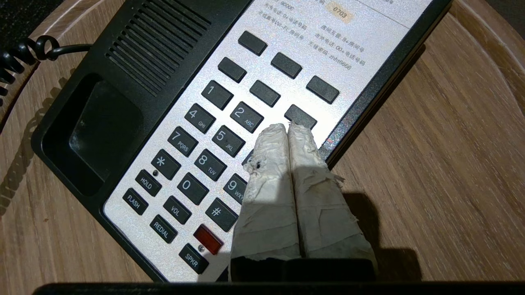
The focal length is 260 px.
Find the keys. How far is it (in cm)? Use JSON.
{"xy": [223, 141], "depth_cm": 13.6}
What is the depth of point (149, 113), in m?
0.15
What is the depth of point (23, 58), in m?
0.18
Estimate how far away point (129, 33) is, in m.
0.16
